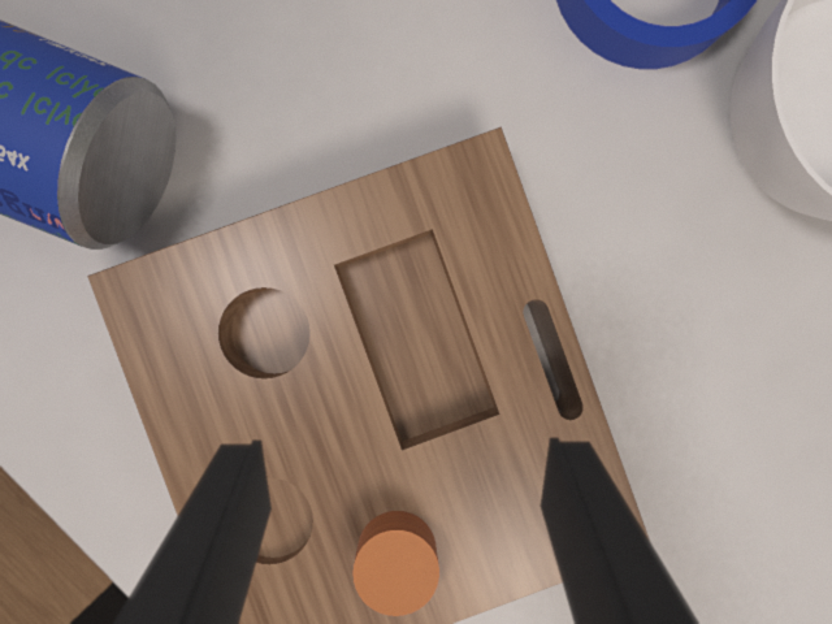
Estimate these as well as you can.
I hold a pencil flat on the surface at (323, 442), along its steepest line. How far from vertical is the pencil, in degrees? 90
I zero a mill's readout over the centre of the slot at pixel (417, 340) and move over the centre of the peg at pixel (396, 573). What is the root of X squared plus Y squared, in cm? 9.0
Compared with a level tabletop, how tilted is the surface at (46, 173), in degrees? 22
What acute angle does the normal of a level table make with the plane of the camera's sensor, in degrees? 89
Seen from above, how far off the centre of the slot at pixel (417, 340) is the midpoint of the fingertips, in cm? 1.3
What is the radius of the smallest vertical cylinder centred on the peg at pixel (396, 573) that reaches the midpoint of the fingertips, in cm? 7.7
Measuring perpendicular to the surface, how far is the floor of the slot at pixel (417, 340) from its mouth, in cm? 1.6
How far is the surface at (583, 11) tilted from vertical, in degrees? 1
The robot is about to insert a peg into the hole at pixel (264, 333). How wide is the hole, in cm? 3.9
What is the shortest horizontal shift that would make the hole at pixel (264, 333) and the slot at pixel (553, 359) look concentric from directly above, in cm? 12.3
